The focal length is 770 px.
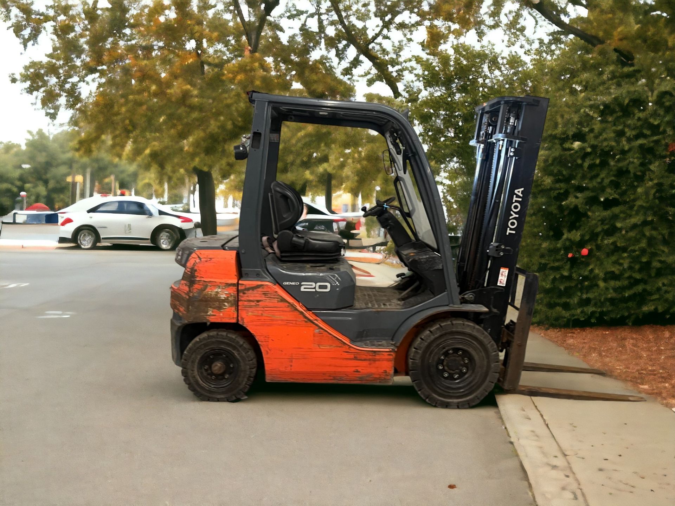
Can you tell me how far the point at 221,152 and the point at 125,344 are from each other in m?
14.6

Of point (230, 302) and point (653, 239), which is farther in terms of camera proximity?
point (653, 239)

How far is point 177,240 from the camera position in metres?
27.6

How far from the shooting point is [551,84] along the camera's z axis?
11.2 m

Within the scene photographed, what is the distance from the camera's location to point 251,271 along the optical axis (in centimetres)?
660

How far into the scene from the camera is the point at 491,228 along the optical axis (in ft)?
22.8

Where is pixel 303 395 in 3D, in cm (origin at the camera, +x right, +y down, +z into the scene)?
(-32, 131, 713)

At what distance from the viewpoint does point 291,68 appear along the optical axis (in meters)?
23.3

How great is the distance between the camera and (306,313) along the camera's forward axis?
657cm

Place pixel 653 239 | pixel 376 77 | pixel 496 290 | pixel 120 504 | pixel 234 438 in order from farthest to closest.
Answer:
pixel 376 77 > pixel 653 239 > pixel 496 290 > pixel 234 438 > pixel 120 504

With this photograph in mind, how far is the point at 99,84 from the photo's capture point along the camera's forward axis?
2462 centimetres

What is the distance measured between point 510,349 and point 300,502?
2957mm

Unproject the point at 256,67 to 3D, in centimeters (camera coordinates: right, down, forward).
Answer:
(-235, -534, 2238)

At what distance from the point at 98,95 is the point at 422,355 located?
2006 cm

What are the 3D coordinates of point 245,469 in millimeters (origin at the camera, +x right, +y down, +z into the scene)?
(-611, 1438, 5148)

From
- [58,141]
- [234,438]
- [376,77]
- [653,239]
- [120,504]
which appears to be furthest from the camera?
[58,141]

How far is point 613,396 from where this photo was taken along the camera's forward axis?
6996 millimetres

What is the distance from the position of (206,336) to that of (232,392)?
21.7 inches

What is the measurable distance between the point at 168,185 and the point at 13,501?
187 feet

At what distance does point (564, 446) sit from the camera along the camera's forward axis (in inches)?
221

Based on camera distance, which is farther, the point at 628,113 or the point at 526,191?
the point at 628,113

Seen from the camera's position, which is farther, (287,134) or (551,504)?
(287,134)

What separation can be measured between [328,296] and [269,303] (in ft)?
1.68
